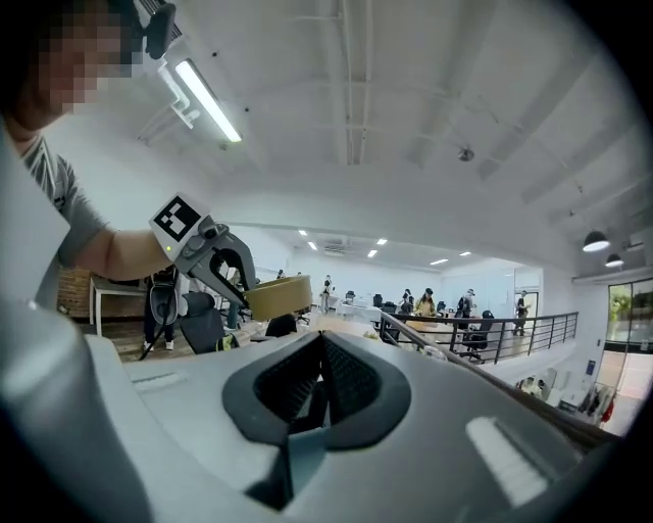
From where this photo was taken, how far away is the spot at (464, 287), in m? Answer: 4.51 m
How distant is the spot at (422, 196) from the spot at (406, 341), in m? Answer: 2.54 m
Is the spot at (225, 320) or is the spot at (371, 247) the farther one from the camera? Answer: the spot at (371, 247)
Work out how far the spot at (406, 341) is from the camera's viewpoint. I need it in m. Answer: 2.12 m
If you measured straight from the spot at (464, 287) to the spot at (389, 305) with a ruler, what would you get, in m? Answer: 3.04 m
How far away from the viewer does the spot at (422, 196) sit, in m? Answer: 2.44 m
